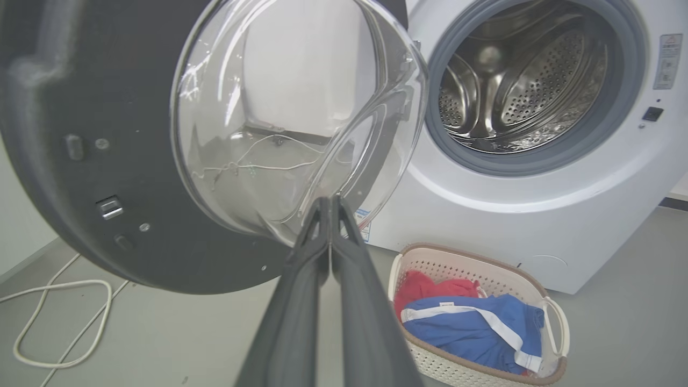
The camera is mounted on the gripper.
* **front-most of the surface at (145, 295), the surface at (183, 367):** surface at (183, 367)
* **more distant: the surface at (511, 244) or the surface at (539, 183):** surface at (511, 244)
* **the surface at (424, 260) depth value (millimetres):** 609
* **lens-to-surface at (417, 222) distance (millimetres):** 645
